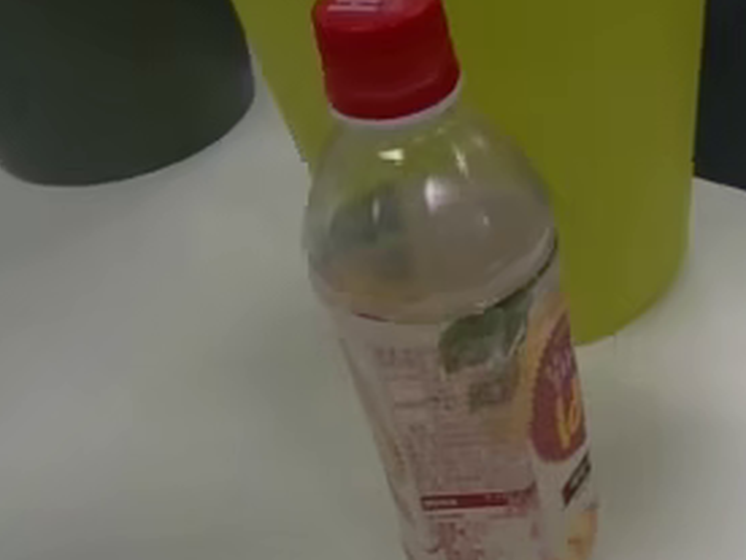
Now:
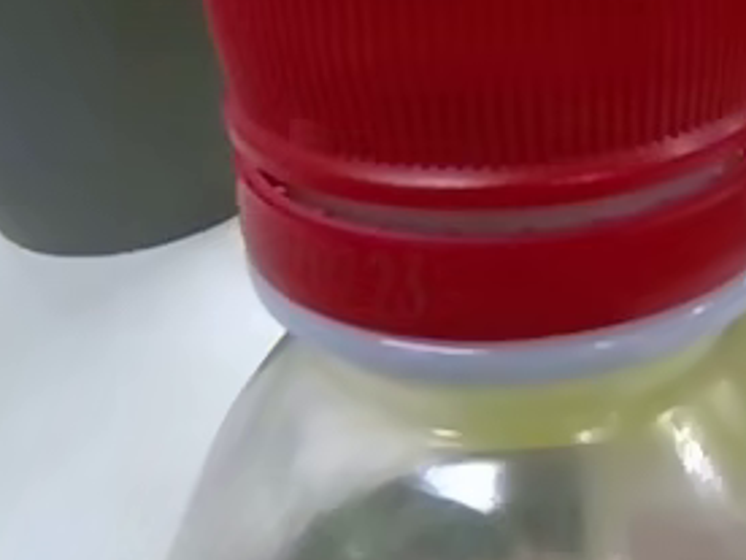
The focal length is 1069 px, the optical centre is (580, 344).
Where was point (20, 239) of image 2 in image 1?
[29, 176]
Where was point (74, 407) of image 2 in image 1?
[84, 282]
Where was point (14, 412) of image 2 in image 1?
[41, 288]
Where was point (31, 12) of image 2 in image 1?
[46, 7]
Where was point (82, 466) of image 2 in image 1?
[96, 317]
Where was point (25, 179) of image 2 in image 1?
[34, 128]
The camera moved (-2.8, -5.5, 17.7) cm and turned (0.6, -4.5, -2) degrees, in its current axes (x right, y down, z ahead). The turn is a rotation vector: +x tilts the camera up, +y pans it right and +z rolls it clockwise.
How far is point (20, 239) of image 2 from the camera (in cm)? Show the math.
In image 1: (29, 176)
Lens distortion: too large to triangulate
Depth ≈ 43.9 cm
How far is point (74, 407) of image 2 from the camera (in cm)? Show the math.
In image 1: (84, 282)
Lens distortion: small
Without the rotation = (84, 282) rotated by (-0.6, 4.5, 2) degrees = (185, 280)
Parallax in y = 280 - 407 = -127 px
Pixels from centre = 280 - 344 = -64 px
Depth = (focal length * move down - pixels from centre * move ahead) / parallax = (1069 * (-5.5) - (-64) * 17.7) / (-127) = (-5879.5 - (-1132.8)) / (-127) = -4746.7 / (-127) = 37.4 cm
